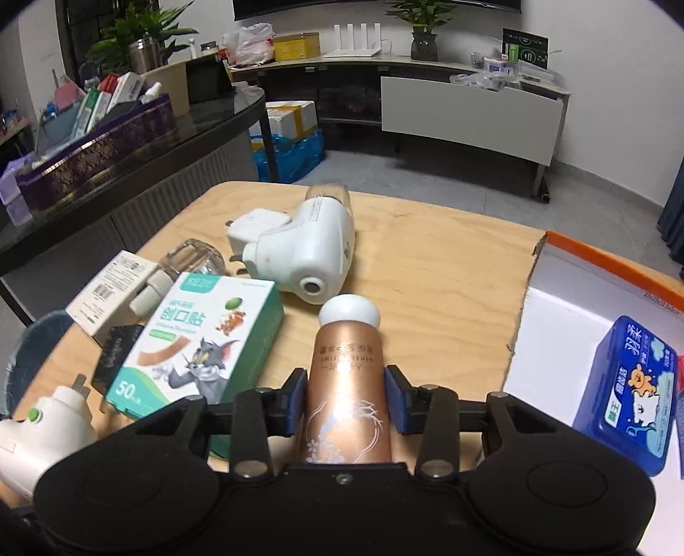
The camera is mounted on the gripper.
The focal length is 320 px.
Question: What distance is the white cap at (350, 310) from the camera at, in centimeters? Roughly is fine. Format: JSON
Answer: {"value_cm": 15}

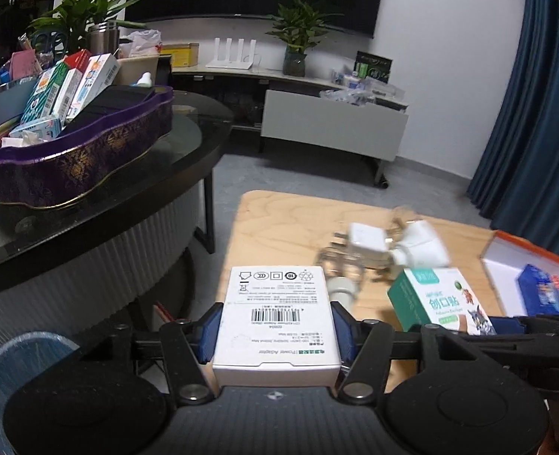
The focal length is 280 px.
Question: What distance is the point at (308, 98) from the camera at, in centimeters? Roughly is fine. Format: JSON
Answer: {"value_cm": 102}

